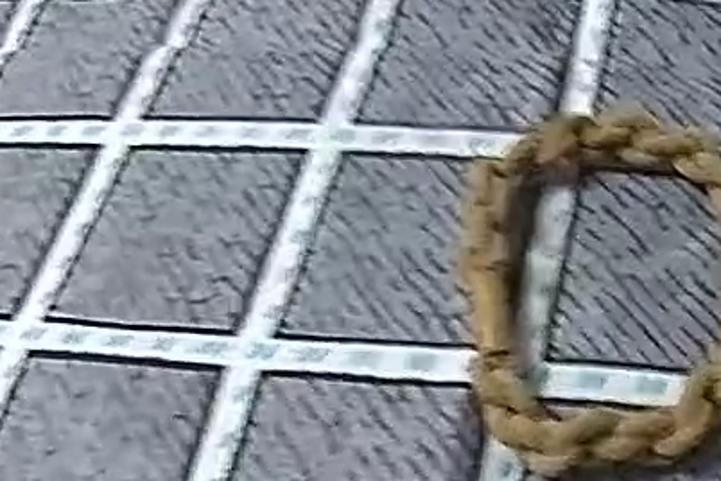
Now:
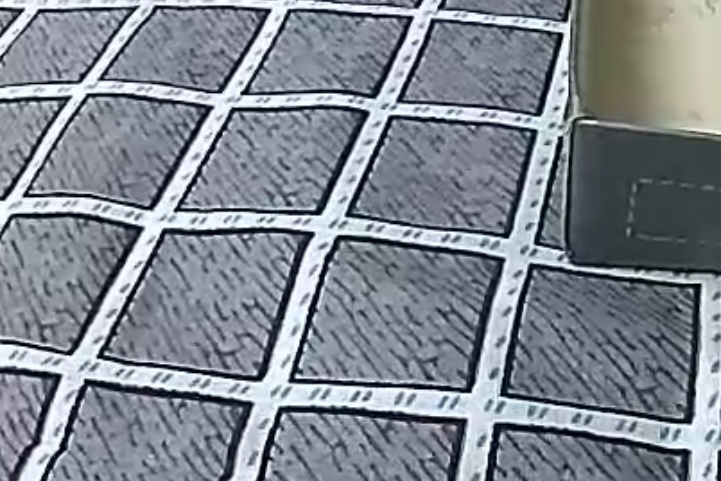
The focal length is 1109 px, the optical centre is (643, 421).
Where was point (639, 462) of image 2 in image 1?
[536, 3]
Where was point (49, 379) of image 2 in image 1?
[16, 0]
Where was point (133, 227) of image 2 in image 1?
out of view
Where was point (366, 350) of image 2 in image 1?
out of view
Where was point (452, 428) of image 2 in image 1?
out of view
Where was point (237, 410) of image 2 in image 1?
out of view
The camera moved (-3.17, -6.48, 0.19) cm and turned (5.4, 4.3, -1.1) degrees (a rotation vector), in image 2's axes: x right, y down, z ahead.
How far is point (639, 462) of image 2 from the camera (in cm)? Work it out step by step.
In image 1: (536, 3)
Lens distortion: too large to triangulate
Estimated depth ≈ 19.3 cm
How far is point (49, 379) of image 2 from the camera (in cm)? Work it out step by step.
In image 1: (16, 0)
Lens distortion: too large to triangulate
Estimated depth ≈ 18.9 cm
